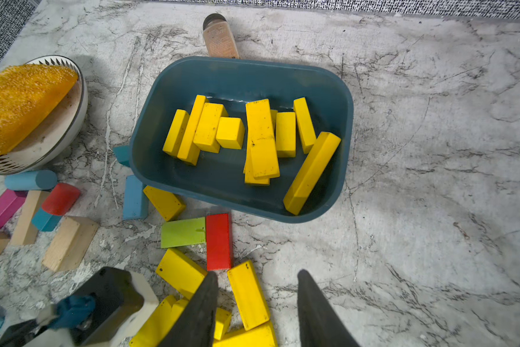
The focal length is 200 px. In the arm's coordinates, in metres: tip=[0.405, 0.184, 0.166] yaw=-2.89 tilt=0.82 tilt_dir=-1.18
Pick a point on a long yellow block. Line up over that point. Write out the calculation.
Long yellow block: pixel (252, 305)
Going straight down, the gripper lands at: (277, 262)
Gap right in the image ~ -0.028 m
Gap up in the image ~ -0.040 m
Image right, in the arm's axes = (cos(yaw), sin(yaw)) = (cos(-2.89), sin(-2.89)) = (-0.969, -0.249)
Image up, in the arm's axes = (-sin(yaw), cos(yaw)) = (0.249, -0.969)
Move = gap right * image right + gap up * image up = -0.028 * (-0.969, -0.249) + (-0.040) * (0.249, -0.969) = (0.017, 0.046) m
Goal = tip + move = (0.405, 0.184) + (0.017, 0.046) = (0.422, 0.230) m
Length of the move = sqrt(0.017**2 + 0.046**2) = 0.049 m
Lined up before moving (within 0.02 m)? 0.049 >= 0.02, so no
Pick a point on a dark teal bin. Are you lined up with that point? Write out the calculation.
Dark teal bin: pixel (234, 82)
Going straight down, the gripper lands at: (277, 262)
Gap right in the image ~ -0.049 m
Gap up in the image ~ 0.214 m
Image right, in the arm's axes = (cos(yaw), sin(yaw)) = (cos(-2.89), sin(-2.89)) = (-0.969, -0.249)
Image up, in the arm's axes = (-sin(yaw), cos(yaw)) = (0.249, -0.969)
Move = gap right * image right + gap up * image up = -0.049 * (-0.969, -0.249) + 0.214 * (0.249, -0.969) = (0.101, -0.195) m
Goal = tip + move = (0.405, 0.184) + (0.101, -0.195) = (0.506, -0.011) m
Length of the move = sqrt(0.101**2 + (-0.195)**2) = 0.220 m
Lined up (within 0.02 m)? 0.220 >= 0.02, so no
